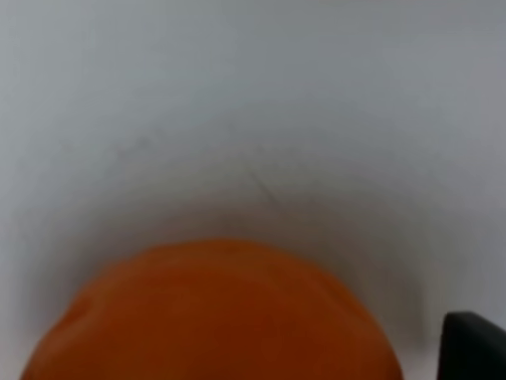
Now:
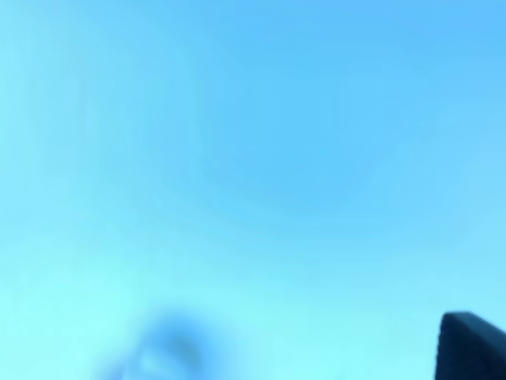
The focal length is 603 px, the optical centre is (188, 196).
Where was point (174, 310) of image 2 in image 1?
out of view
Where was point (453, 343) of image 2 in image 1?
on the gripper
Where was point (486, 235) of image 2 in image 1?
out of view
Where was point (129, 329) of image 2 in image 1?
out of view
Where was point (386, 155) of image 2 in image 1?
out of view
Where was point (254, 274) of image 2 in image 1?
out of view
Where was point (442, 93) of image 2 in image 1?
out of view
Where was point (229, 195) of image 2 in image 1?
out of view
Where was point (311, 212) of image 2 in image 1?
out of view
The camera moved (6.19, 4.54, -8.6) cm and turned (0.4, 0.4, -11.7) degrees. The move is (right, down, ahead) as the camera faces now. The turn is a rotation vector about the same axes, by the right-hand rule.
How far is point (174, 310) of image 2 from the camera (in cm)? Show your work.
In image 1: out of view, so can't triangulate
Estimated depth ≈ 23.0 cm
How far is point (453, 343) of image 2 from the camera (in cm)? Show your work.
In image 1: it moves with the camera, so can't triangulate
Estimated depth ≈ 11.1 cm
